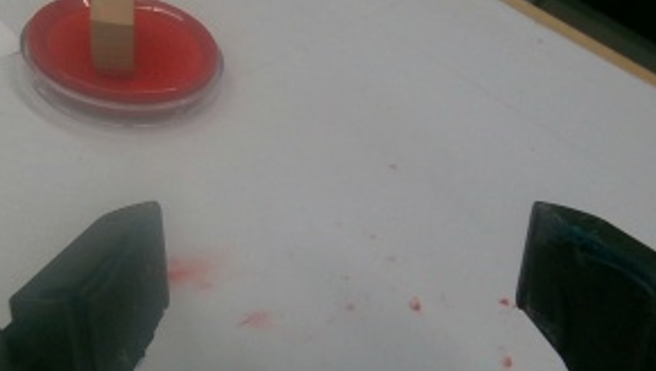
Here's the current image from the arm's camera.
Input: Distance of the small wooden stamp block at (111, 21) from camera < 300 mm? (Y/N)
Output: Y.
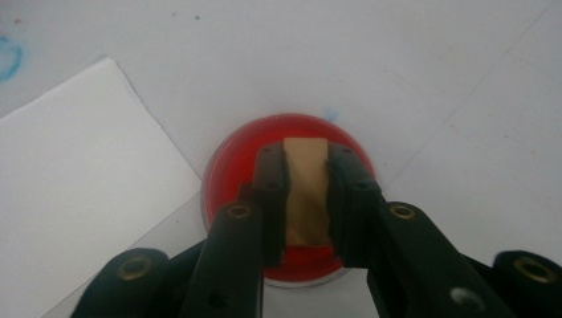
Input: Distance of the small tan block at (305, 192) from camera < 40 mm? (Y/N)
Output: N.
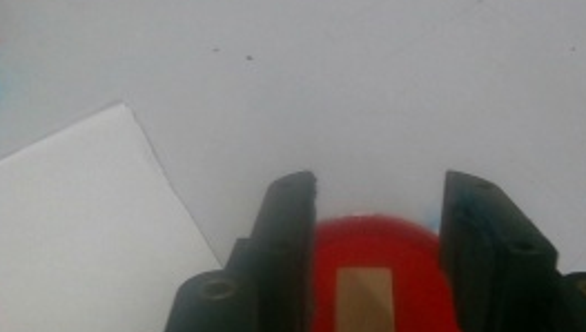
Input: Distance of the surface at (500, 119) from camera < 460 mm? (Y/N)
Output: Y.
